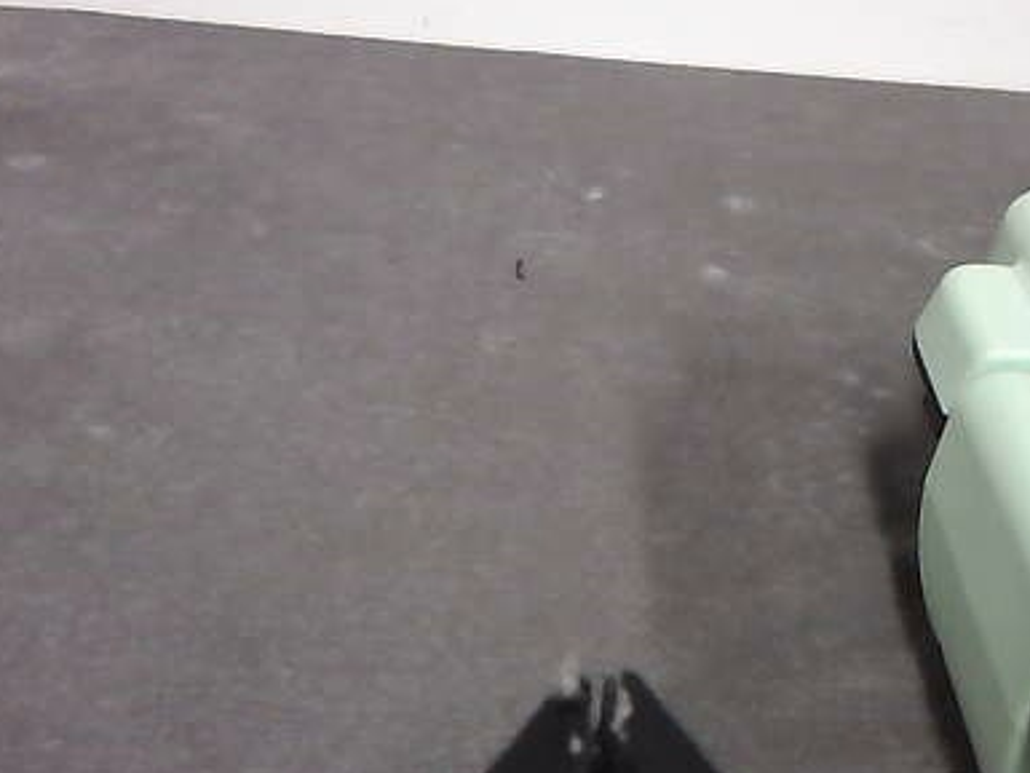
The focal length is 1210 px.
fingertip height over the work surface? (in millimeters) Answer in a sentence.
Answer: The tips are 114 mm up.
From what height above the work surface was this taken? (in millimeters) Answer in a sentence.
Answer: The camera is at 206 mm.
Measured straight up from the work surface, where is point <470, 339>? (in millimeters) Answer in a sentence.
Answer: It's 0 mm up.
